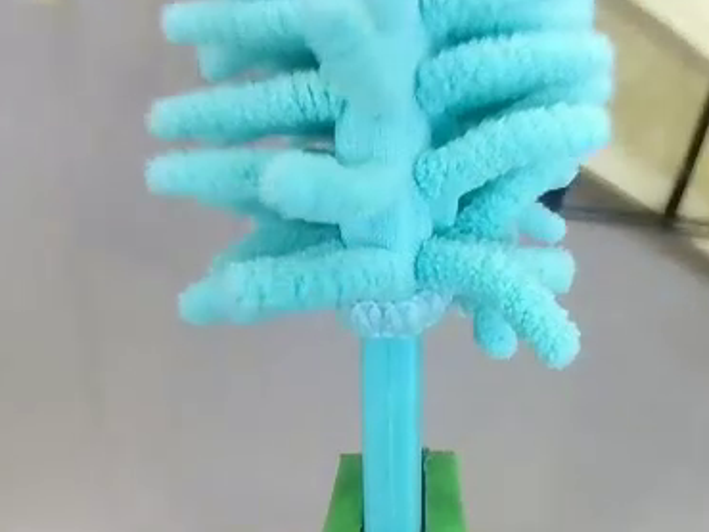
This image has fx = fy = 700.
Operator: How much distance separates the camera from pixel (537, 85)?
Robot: 3.9 inches or so.
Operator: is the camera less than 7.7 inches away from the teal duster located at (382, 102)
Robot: yes
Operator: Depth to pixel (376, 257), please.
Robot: The camera is 3.9 inches from pixel (376, 257).
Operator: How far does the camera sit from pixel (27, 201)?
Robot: 18.2 inches.
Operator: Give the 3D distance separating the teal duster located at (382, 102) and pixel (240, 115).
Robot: Best guess: 0.8 inches.
